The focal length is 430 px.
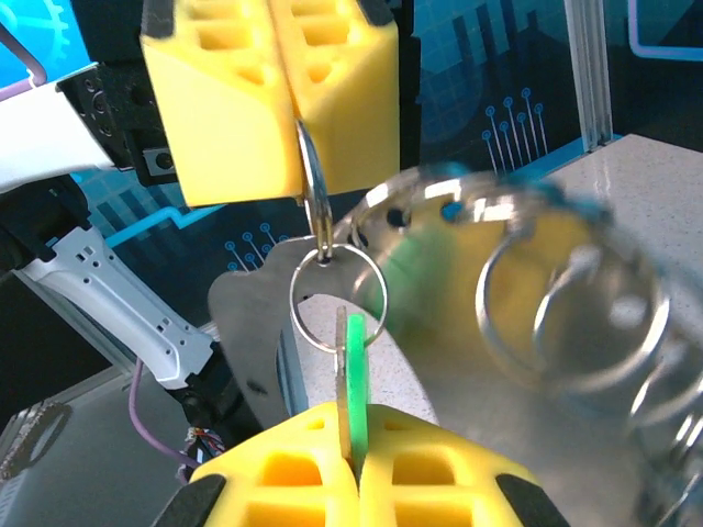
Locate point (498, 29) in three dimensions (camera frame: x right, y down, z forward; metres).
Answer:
(0.245, -0.404, 0.720)

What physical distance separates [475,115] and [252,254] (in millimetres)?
485

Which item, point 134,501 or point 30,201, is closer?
point 30,201

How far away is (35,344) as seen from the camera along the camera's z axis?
0.815 metres

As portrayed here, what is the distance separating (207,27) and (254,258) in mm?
748

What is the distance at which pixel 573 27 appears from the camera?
735mm

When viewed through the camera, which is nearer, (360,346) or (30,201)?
(360,346)

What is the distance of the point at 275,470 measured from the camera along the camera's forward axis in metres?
0.070

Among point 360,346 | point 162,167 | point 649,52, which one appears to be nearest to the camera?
point 360,346

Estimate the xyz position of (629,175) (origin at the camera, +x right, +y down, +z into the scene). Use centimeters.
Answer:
(44.7, -15.0, 68.7)

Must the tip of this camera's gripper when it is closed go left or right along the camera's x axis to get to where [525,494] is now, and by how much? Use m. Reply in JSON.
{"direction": "right", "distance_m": 0.022}

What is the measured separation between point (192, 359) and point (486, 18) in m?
0.693

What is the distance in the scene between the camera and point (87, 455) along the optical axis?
2.274ft

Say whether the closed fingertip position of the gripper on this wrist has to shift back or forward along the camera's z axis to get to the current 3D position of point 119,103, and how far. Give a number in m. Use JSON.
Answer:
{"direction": "forward", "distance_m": 0.038}

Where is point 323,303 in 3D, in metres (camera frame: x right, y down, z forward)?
(-0.052, 0.062, 0.755)

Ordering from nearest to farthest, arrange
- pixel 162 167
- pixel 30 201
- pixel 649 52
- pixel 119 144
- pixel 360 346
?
1. pixel 360 346
2. pixel 162 167
3. pixel 119 144
4. pixel 30 201
5. pixel 649 52

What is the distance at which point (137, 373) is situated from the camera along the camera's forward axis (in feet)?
1.553

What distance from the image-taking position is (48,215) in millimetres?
391

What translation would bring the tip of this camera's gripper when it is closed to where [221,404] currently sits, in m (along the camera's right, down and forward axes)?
(-0.153, 0.123, 0.400)

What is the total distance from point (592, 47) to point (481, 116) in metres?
0.217

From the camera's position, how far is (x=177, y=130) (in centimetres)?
8.2

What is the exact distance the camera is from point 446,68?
73.2cm

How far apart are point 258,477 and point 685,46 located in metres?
0.812

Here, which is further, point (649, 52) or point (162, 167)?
point (649, 52)

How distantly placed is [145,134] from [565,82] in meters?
0.853

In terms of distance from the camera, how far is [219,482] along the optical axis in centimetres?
6.1

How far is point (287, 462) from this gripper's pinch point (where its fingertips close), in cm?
2.5
